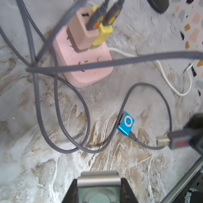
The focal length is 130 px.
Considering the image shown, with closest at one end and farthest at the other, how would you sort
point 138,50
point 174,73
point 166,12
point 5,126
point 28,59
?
point 5,126 < point 28,59 < point 138,50 < point 174,73 < point 166,12

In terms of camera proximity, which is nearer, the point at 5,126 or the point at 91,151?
the point at 5,126

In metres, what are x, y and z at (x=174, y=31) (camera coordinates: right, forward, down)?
(0.259, 0.501, -0.233)

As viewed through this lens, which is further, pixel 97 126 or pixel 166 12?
pixel 166 12

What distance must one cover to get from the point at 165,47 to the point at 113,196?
47.1 cm

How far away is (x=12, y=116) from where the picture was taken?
18.4 cm

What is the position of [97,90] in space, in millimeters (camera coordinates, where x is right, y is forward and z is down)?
(-9, 270, -20)

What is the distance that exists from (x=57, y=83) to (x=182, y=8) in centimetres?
59.5

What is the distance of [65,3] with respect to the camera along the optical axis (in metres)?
0.272

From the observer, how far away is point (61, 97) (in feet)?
0.745

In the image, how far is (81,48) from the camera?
0.712 feet

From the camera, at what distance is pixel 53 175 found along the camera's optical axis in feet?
0.638

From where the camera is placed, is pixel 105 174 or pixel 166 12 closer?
pixel 105 174

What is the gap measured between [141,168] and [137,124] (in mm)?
91

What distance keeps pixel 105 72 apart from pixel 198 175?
407 millimetres

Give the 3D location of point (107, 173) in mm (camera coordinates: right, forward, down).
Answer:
(4, 87, 46)

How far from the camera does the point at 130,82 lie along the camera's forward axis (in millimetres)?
326

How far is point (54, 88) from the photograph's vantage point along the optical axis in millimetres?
223

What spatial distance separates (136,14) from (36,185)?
0.448 metres

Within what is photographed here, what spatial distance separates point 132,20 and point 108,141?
1.035ft

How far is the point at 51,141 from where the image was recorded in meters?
0.203

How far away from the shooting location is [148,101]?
350 millimetres

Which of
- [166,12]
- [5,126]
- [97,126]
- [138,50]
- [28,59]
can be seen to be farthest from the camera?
[166,12]
